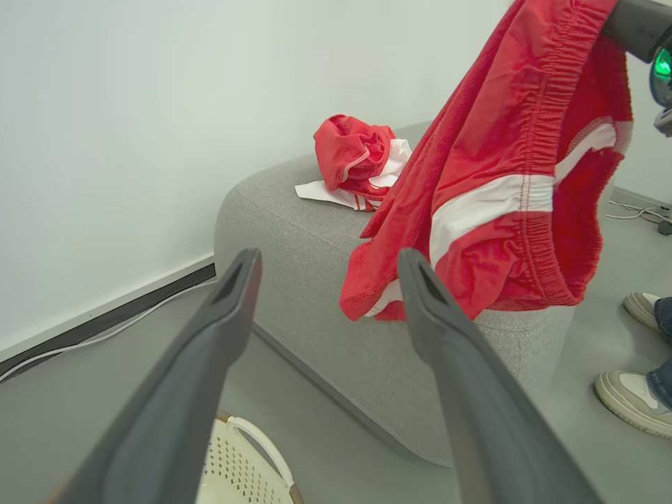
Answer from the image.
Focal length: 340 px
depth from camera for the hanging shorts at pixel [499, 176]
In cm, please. It's about 20.6cm away.
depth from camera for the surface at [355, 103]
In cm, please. It's about 92.7cm away.
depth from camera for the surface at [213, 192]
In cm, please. It's about 69.8cm away.
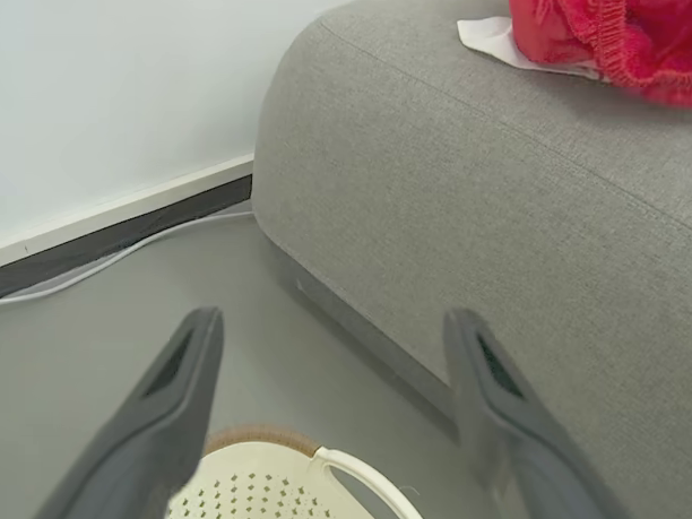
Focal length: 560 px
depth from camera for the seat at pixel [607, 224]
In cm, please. It's about 33.7cm away.
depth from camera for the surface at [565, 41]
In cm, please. It's about 36.3cm away.
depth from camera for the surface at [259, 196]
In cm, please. It's about 53.7cm away.
